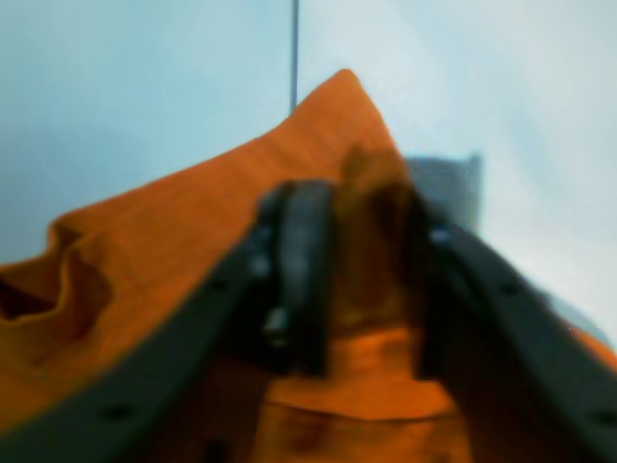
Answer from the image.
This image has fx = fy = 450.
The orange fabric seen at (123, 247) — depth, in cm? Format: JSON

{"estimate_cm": 13.2}

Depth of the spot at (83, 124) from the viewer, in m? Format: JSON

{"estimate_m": 0.137}

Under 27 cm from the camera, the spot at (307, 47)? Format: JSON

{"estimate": true}

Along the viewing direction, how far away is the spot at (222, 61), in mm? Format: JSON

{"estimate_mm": 126}

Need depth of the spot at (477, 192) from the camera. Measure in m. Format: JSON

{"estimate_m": 0.119}

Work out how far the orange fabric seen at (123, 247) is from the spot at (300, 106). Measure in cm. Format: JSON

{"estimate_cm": 6.3}

